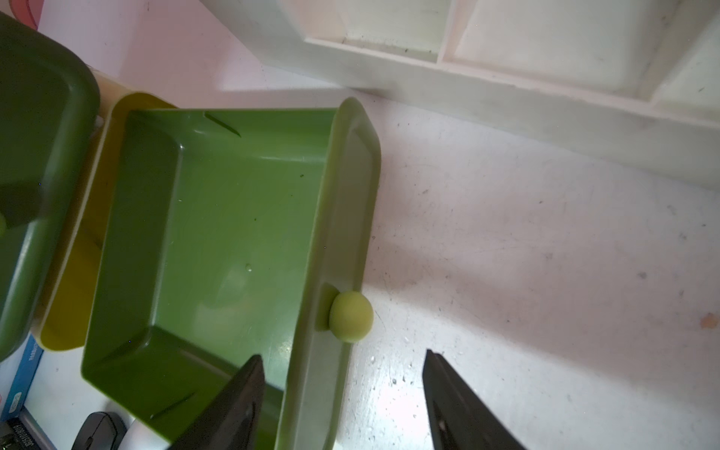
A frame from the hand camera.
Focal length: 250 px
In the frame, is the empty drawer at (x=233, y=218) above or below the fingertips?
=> above
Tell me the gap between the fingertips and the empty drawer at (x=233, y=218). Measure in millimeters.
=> 151 mm
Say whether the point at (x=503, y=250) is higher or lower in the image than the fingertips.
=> higher
